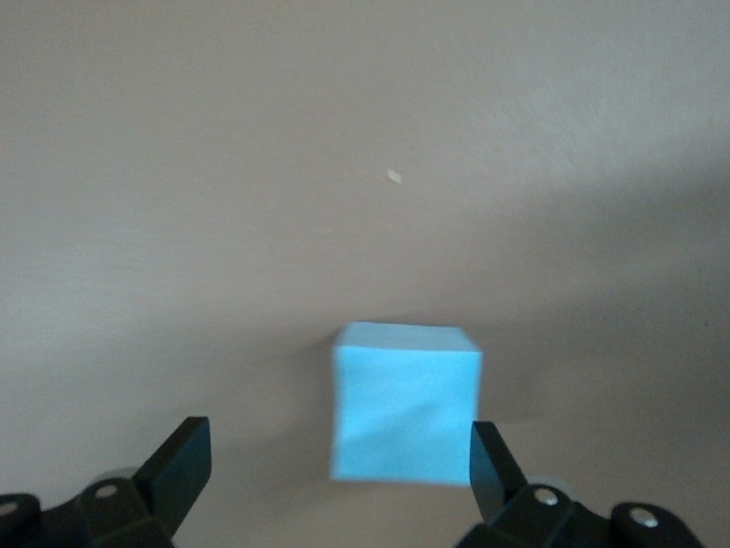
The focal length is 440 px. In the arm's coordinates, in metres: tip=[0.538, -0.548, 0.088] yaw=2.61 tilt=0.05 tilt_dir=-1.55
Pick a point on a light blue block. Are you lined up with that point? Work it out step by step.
Light blue block: at (405, 403)
Going straight down, the gripper lands at: (346, 420)
Error right in the image: about 0.026 m
Error up in the image: about 0.007 m
Image right, in the arm's axes = (cos(yaw), sin(yaw)) = (cos(2.61), sin(2.61)) = (-0.862, 0.507)
Image up, in the arm's axes = (-sin(yaw), cos(yaw)) = (-0.507, -0.862)
Move = error right * image right + error up * image up = 0.026 * (-0.862, 0.507) + 0.007 * (-0.507, -0.862) = (-0.026, 0.007) m
Goal = tip + move = (0.538, -0.548) + (-0.026, 0.007) = (0.512, -0.541) m
Distance to move = sqrt((-0.026)^2 + 0.007^2) = 0.027 m
Lined up (within 0.02 m)? 0.027 >= 0.02, so no
